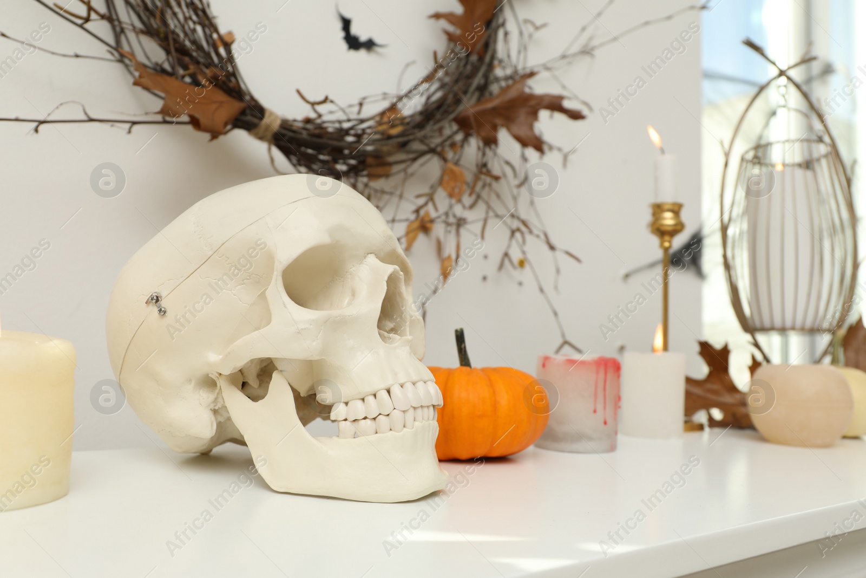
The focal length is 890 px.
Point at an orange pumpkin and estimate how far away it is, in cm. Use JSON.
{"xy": [487, 409], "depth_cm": 61.8}
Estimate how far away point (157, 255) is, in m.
0.553
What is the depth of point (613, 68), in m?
0.970
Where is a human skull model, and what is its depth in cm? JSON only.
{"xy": [283, 339], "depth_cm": 52.1}
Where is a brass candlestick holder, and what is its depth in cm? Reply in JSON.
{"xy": [665, 238], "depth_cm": 83.5}
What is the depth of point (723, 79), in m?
1.202
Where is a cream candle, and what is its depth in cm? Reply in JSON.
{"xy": [653, 393], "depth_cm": 75.0}
